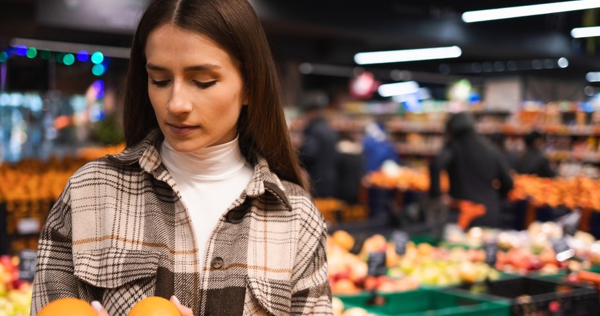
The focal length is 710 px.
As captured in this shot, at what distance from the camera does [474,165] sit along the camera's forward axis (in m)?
7.08

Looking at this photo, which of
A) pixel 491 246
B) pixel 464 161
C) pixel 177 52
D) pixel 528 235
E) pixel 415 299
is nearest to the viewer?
pixel 177 52

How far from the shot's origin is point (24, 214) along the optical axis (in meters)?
4.23

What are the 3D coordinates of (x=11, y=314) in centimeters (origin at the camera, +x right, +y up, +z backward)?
(-114, -62, -272)

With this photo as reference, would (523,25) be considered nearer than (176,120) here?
No

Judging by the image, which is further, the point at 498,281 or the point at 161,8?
the point at 498,281

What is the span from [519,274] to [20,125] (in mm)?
15366

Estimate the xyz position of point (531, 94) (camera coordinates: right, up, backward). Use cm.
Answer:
(576, 157, -1794)

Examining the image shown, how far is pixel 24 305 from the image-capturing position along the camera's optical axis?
2836 millimetres

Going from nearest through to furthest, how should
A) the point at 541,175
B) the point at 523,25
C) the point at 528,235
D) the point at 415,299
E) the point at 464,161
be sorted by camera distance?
the point at 415,299
the point at 528,235
the point at 464,161
the point at 541,175
the point at 523,25

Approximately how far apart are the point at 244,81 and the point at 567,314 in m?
2.62

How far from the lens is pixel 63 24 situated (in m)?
6.12

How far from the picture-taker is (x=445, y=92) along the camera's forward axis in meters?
25.3

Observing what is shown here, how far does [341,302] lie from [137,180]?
2.02 metres

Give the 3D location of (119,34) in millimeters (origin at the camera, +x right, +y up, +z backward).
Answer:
(-2671, 1828, -10405)

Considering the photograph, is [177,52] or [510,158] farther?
[510,158]

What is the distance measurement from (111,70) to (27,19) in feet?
28.1

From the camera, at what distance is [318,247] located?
1.53 meters

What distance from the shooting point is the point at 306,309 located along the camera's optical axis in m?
1.47

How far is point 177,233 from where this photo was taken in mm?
1393

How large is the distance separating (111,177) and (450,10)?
883cm

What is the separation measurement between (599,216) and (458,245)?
3.48m

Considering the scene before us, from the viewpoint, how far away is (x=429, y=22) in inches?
432
